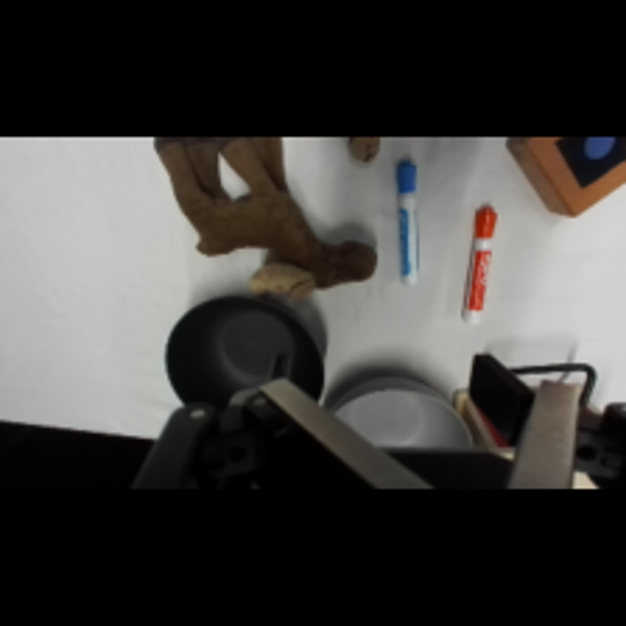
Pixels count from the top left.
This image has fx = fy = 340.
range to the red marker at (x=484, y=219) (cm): 33
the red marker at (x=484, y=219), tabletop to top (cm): 2
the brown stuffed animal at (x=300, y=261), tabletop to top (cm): 6
